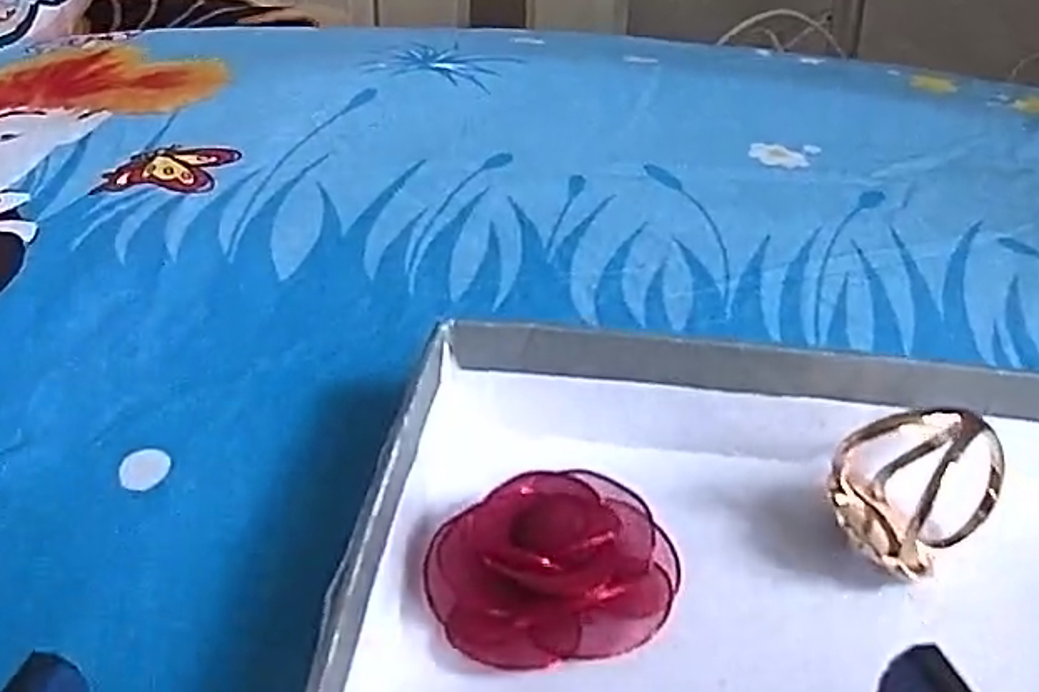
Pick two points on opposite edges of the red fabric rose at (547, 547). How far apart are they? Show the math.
True size ≈ 3.6 cm
Opposite edges: (535, 473), (565, 659)
Apparent size = √((565 - 535)² + (659 - 473)²) = 188 px
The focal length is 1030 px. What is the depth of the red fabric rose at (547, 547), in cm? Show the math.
Distance from the camera = focal length × true size / apparent size = 1030 × 3.6 / 188 = 19.7 cm
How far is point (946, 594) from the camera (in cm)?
19.8
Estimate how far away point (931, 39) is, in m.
0.702
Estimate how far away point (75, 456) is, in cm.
23.5
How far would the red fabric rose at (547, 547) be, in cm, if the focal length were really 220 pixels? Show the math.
Distance from the camera = focal length × true size / apparent size = 220 × 3.6 / 188 = 4.2 cm
